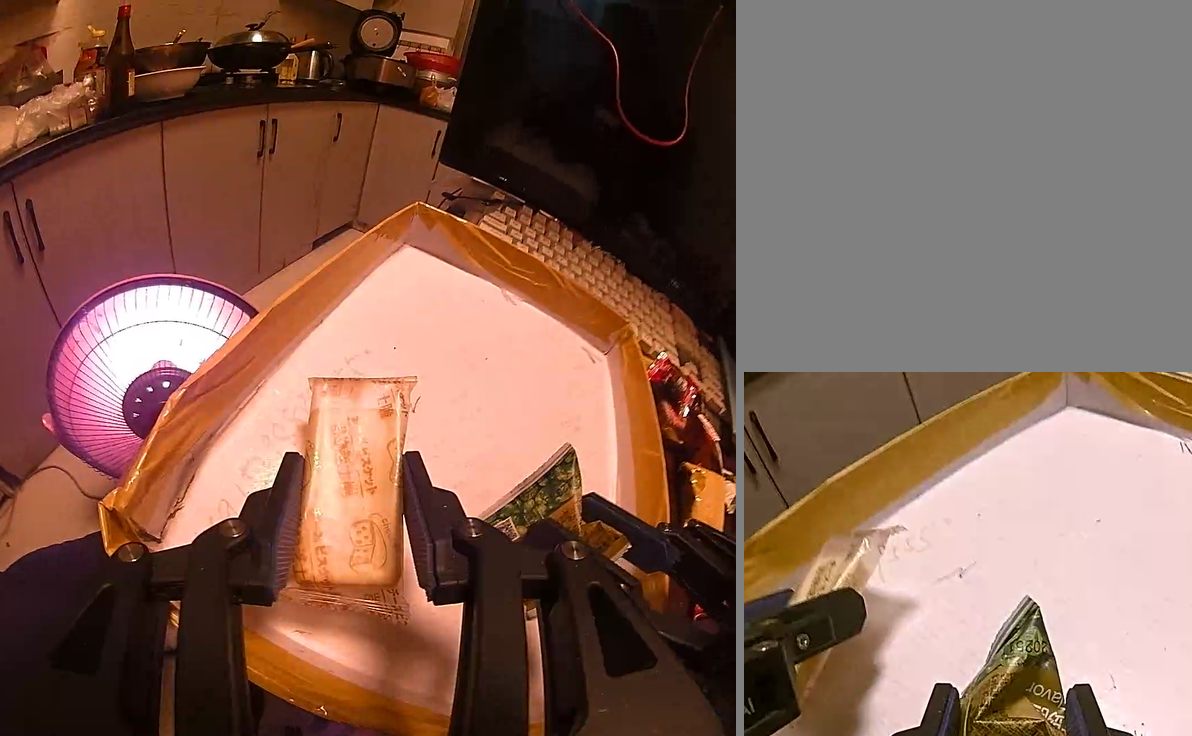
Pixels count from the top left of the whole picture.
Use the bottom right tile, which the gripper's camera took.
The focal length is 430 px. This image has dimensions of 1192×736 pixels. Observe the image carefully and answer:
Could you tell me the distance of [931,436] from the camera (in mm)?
251

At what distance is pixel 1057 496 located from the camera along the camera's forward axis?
237 millimetres

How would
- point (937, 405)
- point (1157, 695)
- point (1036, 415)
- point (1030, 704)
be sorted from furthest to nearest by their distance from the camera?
point (937, 405) > point (1036, 415) > point (1157, 695) > point (1030, 704)

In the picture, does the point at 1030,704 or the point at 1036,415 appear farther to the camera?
the point at 1036,415

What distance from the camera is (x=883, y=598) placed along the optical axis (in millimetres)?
208

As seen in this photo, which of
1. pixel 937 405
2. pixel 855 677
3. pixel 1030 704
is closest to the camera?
pixel 1030 704

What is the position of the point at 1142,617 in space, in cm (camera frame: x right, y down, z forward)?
(7.3, 2.6, 16.7)

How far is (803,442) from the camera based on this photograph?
2.849 ft

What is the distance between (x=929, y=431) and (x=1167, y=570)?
0.16 metres

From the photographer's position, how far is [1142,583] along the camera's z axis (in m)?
0.18

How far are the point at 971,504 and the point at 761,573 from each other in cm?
12.4

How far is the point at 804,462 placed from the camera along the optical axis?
891 mm

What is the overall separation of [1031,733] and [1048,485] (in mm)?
171

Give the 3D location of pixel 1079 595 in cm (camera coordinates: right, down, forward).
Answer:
(4.9, 1.8, 18.3)

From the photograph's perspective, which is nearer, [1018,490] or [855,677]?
[855,677]

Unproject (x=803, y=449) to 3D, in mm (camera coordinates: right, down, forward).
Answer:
(-367, -233, 876)

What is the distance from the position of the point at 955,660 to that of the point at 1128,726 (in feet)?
0.24

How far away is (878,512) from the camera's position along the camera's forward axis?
24.8 cm

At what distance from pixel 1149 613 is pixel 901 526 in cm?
14.5

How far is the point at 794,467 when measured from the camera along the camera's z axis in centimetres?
88.0

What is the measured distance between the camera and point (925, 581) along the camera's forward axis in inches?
8.24

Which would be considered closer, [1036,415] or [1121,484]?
[1121,484]

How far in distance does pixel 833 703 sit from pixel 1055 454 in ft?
0.65
